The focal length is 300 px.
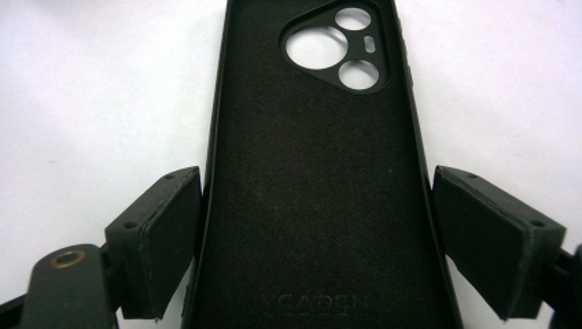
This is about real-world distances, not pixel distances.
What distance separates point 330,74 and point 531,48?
0.107 m

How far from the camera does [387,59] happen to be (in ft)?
0.434

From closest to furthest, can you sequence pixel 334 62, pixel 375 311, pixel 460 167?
pixel 375 311 < pixel 460 167 < pixel 334 62

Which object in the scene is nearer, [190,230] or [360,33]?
[190,230]

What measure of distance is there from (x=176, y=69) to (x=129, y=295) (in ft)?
0.342

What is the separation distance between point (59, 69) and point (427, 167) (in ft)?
0.526

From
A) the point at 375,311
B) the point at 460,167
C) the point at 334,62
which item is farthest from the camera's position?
the point at 334,62

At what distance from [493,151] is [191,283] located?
0.120 metres

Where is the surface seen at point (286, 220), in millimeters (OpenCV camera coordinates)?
(-1, 16, 87)

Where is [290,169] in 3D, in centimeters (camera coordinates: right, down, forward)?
(0.0, 0.2, 9.4)

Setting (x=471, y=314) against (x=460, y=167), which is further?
(x=460, y=167)

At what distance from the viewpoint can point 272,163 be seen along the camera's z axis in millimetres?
95

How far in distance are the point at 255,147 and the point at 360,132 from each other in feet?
0.117

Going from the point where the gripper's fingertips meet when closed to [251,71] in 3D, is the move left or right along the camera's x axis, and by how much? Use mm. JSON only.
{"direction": "left", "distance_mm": 24}

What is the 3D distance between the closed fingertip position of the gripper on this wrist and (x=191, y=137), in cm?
5.2

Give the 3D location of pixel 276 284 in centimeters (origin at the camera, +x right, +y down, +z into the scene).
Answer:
(-0.4, 3.2, 8.0)

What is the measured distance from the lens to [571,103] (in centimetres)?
12.9

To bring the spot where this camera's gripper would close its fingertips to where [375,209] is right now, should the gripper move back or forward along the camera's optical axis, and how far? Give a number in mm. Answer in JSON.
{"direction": "back", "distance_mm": 24}

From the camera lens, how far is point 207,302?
3.08 inches

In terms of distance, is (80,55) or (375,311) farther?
(80,55)

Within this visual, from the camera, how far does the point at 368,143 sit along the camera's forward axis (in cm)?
9.9

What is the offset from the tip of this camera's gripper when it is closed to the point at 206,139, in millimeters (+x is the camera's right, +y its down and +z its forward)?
(-41, -16, 2)

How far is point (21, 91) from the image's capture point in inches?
5.08

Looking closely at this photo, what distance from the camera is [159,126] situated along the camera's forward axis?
0.400 ft

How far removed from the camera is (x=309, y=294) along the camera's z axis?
0.079m

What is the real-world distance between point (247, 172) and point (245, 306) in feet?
0.126

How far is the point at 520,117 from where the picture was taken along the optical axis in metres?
0.126
